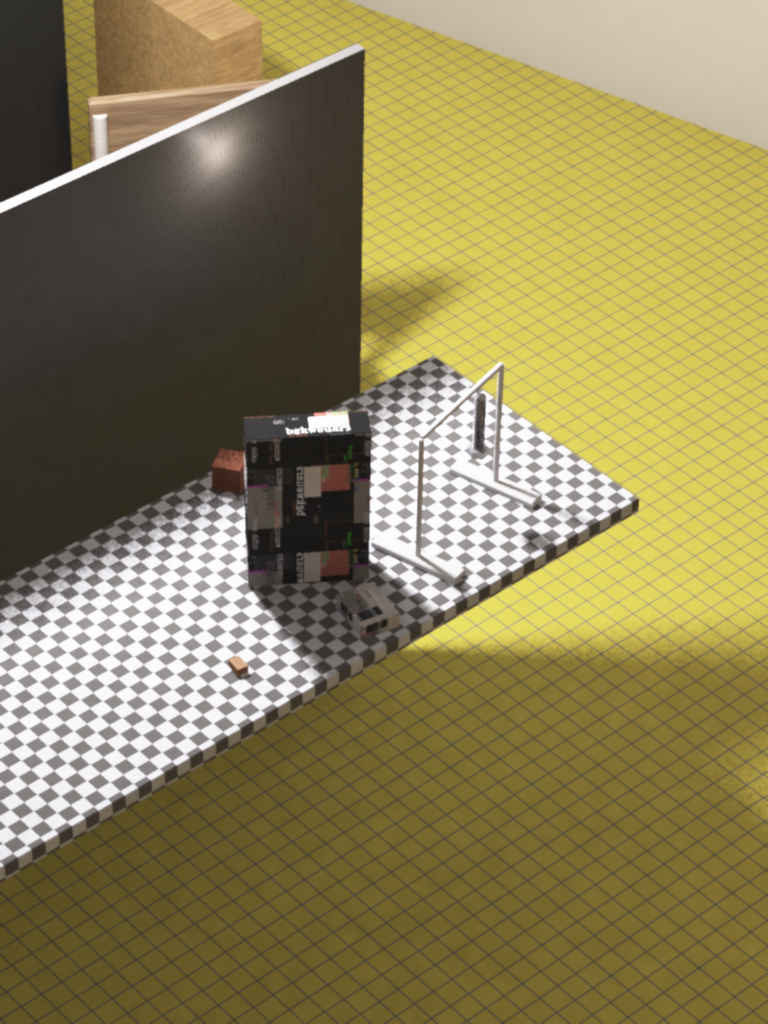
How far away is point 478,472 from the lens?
5.19 meters

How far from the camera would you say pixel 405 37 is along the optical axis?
25.681ft

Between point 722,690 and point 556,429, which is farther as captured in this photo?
point 556,429

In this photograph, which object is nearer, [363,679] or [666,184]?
[363,679]

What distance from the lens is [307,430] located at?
4.82 metres

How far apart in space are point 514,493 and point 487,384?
163.2 centimetres

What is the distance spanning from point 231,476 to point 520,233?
7.226 feet

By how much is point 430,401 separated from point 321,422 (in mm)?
551

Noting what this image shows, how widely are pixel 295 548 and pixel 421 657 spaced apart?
3.950 feet

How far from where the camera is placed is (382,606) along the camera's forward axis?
4.92 m

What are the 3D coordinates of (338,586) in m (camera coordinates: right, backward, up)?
(-0.071, -4.992, -0.117)

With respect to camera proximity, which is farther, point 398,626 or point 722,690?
point 722,690

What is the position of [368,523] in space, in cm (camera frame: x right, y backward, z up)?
(-2.4, -493.1, -1.8)

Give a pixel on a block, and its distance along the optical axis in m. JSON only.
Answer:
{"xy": [228, 471], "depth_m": 5.137}

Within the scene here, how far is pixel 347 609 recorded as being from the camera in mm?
4911

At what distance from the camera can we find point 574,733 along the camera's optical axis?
5.96m

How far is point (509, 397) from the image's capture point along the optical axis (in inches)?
265.17

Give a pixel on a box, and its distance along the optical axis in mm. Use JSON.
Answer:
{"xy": [367, 610], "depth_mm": 4907}

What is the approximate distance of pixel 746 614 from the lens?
20.410ft
